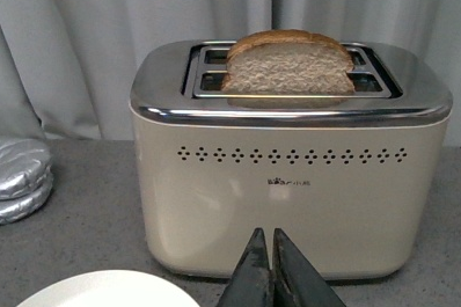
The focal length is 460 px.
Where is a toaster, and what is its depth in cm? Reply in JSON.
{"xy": [333, 170], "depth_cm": 35.1}
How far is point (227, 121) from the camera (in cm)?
33.0
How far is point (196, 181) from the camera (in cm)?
36.2
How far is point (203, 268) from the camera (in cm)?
41.5
